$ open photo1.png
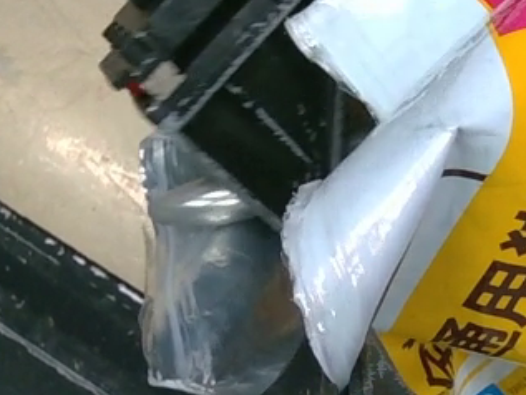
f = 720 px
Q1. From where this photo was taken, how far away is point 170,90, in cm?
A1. 21.2 cm

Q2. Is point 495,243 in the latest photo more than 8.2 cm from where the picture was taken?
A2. Yes

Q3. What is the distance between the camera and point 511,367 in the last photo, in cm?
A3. 15.7 cm

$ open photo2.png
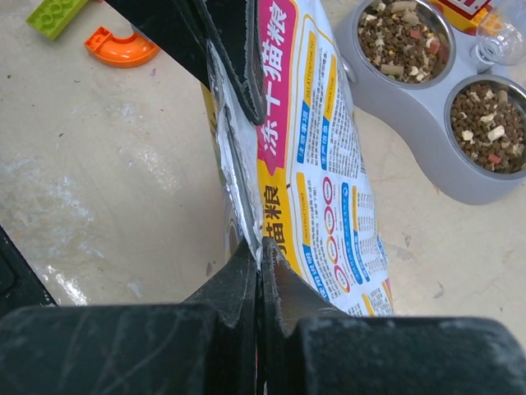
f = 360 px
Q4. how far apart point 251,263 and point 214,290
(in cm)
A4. 2.5 cm

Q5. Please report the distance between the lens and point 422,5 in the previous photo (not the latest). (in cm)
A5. 14.7 cm

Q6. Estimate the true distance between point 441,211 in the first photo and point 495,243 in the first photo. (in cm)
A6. 1.5 cm

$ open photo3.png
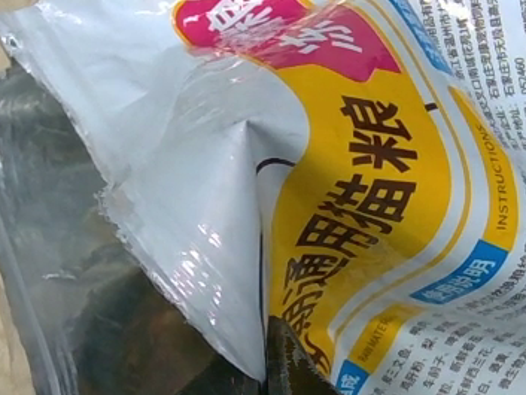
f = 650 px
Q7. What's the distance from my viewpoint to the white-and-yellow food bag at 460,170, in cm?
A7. 15.0 cm

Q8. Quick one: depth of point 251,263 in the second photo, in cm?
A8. 11.4 cm

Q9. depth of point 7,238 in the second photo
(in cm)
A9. 36.4 cm

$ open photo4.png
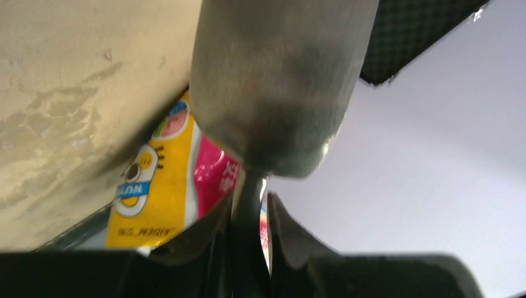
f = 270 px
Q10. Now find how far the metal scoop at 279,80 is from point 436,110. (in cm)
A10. 70.6 cm

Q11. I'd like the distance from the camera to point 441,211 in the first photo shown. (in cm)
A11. 14.0 cm

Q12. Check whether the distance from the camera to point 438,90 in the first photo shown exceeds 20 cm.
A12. No

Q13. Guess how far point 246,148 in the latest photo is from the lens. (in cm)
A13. 9.5 cm

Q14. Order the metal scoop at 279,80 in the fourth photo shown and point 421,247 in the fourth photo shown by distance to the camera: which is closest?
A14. The metal scoop at 279,80 in the fourth photo shown

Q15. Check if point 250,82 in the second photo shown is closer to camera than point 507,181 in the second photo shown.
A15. Yes

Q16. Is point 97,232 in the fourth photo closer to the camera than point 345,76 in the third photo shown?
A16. No

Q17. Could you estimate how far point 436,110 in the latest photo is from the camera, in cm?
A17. 65.1 cm

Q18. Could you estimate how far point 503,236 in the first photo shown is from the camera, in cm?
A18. 14.5 cm

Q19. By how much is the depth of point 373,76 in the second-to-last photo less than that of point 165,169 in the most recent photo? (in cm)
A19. 18.4 cm

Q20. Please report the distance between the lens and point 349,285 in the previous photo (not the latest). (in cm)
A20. 15.7 cm

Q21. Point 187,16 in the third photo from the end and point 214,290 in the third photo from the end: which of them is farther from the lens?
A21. Point 187,16 in the third photo from the end

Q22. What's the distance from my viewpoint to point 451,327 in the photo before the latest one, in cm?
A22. 17.0 cm

